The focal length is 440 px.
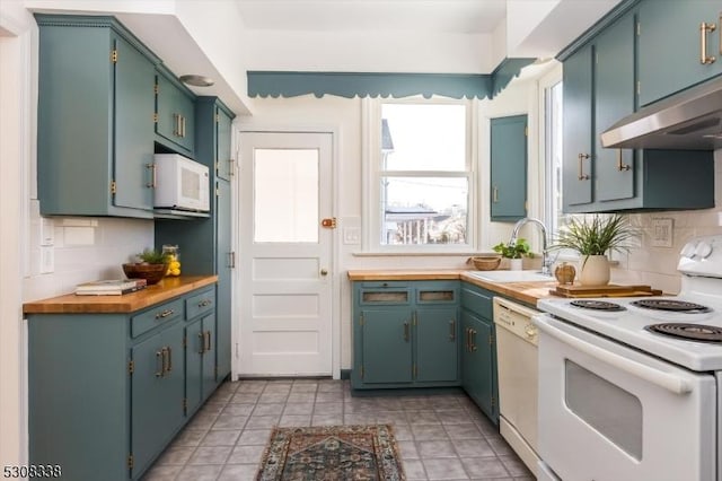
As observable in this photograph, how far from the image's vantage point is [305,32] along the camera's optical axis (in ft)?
11.2

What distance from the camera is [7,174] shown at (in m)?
1.86

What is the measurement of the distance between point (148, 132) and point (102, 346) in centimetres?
119

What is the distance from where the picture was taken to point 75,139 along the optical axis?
202cm

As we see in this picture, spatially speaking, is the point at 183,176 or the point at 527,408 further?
the point at 183,176

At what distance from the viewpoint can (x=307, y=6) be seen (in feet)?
10.0

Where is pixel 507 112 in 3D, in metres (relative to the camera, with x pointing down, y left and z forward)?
(-1.05, -1.20, 3.62)

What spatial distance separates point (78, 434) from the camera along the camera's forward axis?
1894 mm

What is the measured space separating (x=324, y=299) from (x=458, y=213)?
1.37 metres

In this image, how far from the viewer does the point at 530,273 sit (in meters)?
3.16

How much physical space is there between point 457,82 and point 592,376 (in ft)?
8.63

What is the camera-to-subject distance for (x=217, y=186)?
335cm

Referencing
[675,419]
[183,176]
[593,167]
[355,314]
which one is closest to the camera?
[675,419]

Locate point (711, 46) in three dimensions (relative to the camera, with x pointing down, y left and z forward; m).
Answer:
(-0.64, -1.16, 1.47)

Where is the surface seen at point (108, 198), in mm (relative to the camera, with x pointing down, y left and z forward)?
(-196, 1169, 2053)

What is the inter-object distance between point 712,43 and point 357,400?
9.23ft

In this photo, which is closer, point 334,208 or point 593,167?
point 593,167

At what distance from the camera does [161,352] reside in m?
2.28

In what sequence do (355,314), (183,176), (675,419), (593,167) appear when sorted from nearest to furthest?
(675,419) → (593,167) → (183,176) → (355,314)

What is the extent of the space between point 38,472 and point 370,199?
2.71m

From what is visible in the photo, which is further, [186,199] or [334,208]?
[334,208]

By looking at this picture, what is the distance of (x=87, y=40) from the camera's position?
2.02 m

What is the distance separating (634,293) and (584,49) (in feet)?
4.03
